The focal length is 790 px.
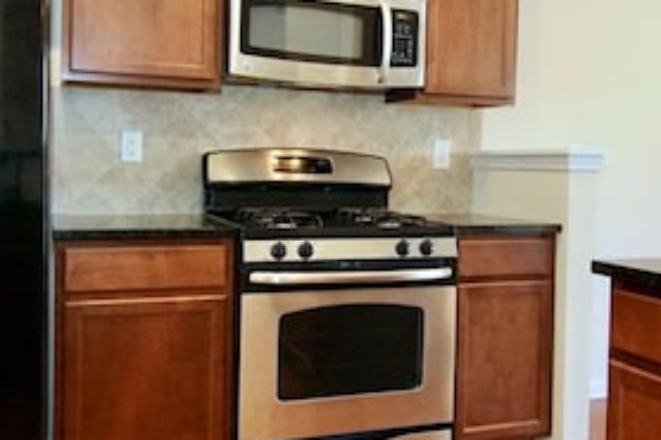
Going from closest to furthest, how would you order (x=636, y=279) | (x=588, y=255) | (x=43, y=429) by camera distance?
(x=636, y=279), (x=43, y=429), (x=588, y=255)

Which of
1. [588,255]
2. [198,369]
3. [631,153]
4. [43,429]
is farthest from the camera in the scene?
[631,153]

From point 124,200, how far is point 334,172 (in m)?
0.81

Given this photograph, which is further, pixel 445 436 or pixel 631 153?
pixel 631 153

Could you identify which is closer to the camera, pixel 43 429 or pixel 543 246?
pixel 43 429

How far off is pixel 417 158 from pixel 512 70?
55 cm

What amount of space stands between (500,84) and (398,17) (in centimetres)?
54

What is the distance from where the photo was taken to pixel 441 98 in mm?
3079

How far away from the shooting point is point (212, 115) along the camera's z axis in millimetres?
3046

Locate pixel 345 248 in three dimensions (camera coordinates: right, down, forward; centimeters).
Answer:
(5, 9, 255)

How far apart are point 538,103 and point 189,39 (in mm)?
1706

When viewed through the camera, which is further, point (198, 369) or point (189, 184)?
point (189, 184)

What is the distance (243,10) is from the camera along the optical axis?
267cm

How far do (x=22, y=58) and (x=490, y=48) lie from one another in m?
1.85

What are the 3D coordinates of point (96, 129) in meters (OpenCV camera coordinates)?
(-0.86, -0.34, 2.89)

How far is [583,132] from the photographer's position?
369 cm

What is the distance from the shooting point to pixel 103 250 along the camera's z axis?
2.37 meters

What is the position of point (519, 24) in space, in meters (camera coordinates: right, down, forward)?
(0.85, -0.88, 3.50)

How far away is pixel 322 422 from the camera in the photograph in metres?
2.60

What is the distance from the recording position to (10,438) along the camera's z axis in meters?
2.00

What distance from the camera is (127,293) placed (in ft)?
7.88

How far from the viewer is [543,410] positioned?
299 centimetres

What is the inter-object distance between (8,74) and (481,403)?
1.94 metres
